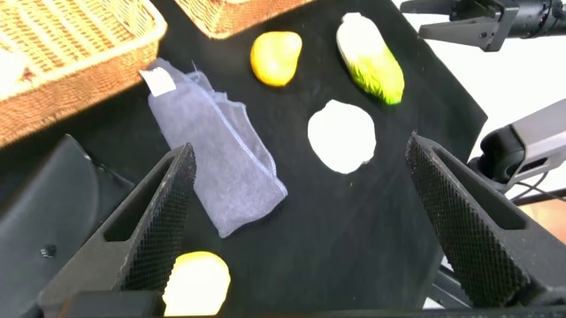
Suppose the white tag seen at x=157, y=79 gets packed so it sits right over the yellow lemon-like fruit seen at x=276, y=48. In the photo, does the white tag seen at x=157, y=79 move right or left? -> right
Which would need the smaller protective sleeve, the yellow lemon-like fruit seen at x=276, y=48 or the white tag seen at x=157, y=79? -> the white tag
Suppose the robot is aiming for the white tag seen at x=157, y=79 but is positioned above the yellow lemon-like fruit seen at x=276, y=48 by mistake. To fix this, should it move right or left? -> left
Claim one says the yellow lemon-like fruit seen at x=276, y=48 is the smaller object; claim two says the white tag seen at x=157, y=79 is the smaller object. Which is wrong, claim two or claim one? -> claim one
